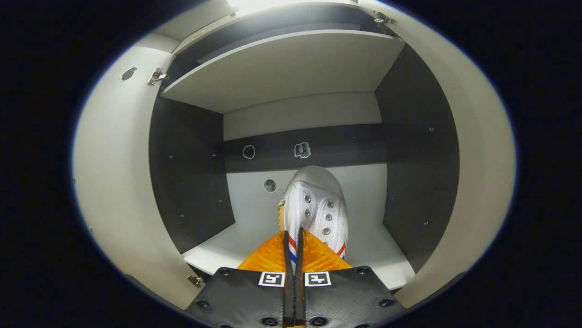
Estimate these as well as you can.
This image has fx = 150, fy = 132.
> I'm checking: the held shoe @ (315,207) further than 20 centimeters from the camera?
No
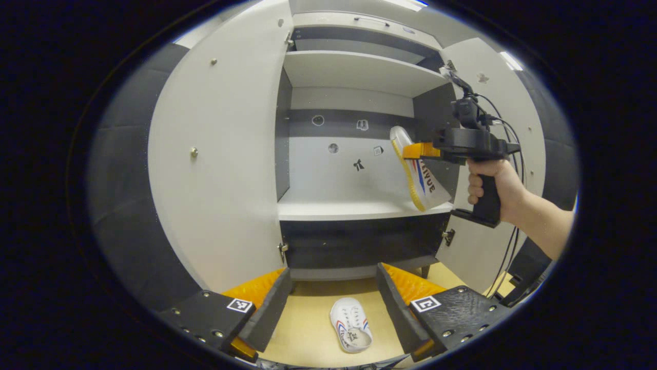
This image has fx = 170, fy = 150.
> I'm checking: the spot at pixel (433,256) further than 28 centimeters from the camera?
Yes
